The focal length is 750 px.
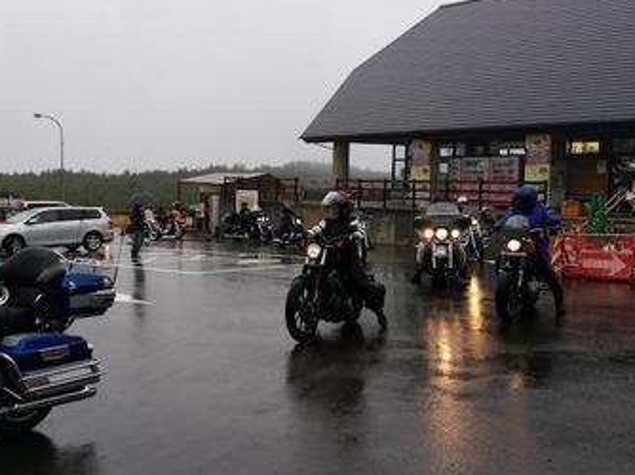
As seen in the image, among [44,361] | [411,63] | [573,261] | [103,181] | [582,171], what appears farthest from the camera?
[103,181]

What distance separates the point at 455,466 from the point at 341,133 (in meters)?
26.2

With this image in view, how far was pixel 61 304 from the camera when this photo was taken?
5266mm

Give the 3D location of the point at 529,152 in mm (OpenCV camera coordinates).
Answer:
(7262, -2952, 27010)

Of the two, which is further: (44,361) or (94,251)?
(94,251)

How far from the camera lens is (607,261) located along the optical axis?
15.7 m

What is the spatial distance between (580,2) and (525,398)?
28154mm

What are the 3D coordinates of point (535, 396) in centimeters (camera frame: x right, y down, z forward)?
(183, 135, 671)

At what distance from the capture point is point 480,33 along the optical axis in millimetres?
33048

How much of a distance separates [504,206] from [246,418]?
22352mm

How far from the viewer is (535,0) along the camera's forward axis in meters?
33.1

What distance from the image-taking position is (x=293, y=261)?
67.4ft

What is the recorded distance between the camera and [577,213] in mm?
24426

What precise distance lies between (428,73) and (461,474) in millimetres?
28381

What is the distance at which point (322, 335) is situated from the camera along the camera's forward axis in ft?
30.6

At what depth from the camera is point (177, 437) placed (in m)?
5.31

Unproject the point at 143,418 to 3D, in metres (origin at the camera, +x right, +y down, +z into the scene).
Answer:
(-1.35, 1.41, 5.74)

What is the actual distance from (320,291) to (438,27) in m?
28.8

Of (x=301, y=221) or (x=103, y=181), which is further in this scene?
(x=103, y=181)

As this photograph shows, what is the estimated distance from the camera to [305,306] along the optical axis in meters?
8.88

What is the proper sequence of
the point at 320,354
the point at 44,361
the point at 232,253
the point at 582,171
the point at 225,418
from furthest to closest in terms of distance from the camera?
the point at 582,171
the point at 232,253
the point at 320,354
the point at 225,418
the point at 44,361

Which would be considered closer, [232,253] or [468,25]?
[232,253]

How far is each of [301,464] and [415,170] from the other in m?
26.1
